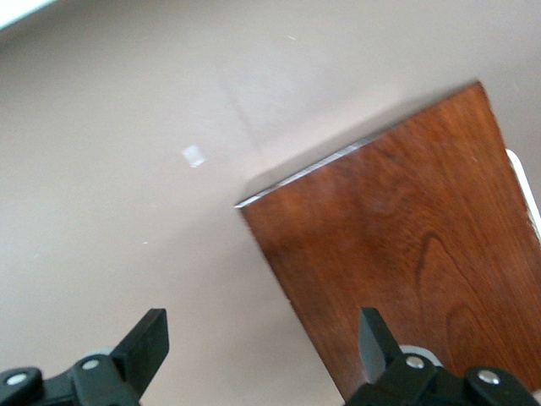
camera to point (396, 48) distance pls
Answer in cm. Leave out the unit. 48.7
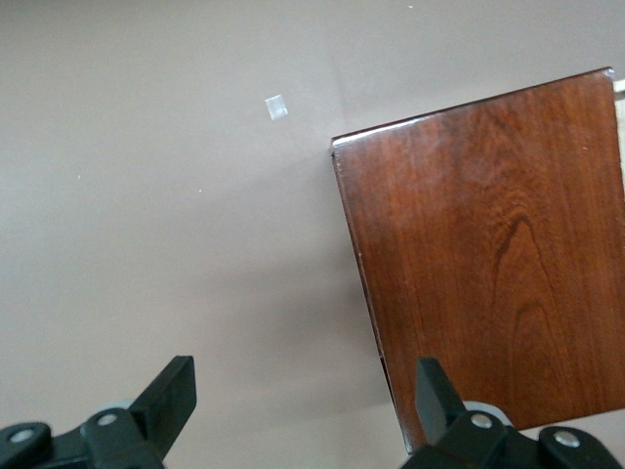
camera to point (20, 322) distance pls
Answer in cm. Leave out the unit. 60.6
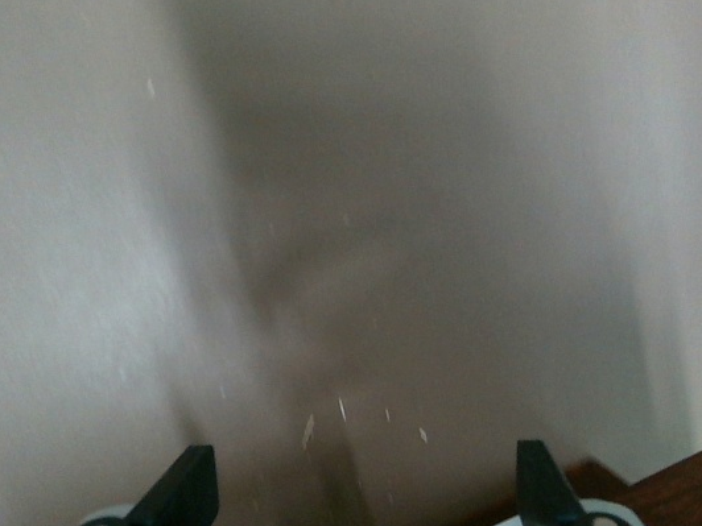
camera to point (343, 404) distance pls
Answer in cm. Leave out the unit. 27.0
